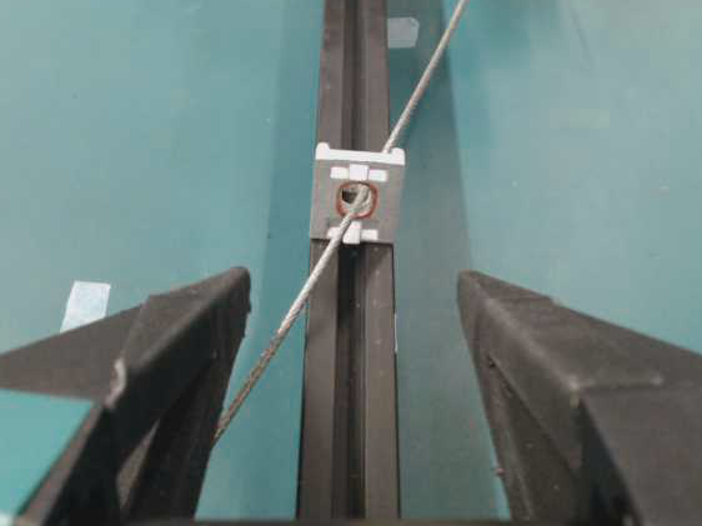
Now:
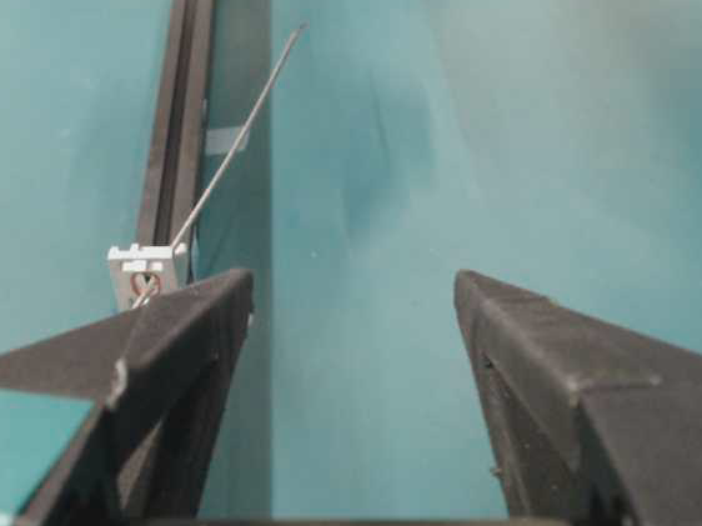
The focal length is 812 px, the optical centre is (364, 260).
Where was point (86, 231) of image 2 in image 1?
[228, 132]
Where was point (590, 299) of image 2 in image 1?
out of view
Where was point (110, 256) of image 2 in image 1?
[318, 156]
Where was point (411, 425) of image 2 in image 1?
hidden
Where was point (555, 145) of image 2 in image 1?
out of view
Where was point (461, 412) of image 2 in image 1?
out of view
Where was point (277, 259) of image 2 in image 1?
[471, 184]
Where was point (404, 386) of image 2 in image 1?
hidden
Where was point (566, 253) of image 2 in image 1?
out of view
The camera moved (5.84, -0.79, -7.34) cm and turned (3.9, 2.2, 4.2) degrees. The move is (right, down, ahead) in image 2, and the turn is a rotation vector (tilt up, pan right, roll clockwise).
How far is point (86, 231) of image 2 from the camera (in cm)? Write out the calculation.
Match in image 1: (228, 132)
Lens distortion: small
Without the rotation = (228, 132) rotated by (-3.9, -2.2, -4.2) degrees = (190, 199)
Disparity in x = 190 − 86 = 104 px
Pixels from centre = 190 − 364 = -174 px
Depth = (focal length × move right − pixels from centre × move ahead) ÷ disparity = (812 × 5.84 − (-174) × (-7.34)) ÷ 104 = (4742.08 − 1277.16) ÷ 104 = 3464.92 ÷ 104 = 33.3 cm
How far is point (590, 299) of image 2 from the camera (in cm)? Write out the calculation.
Match in image 1: out of view, so can't triangulate
Depth by eye ≈ 32.9 cm
